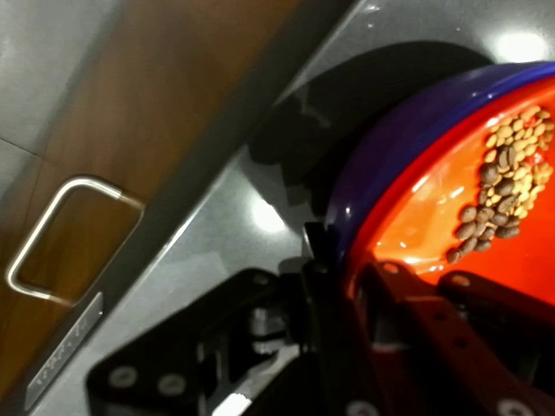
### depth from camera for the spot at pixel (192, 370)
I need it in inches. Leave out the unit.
3

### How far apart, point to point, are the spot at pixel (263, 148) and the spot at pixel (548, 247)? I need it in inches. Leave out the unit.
5

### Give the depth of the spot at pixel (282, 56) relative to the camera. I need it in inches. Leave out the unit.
7

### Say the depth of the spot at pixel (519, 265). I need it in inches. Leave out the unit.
8

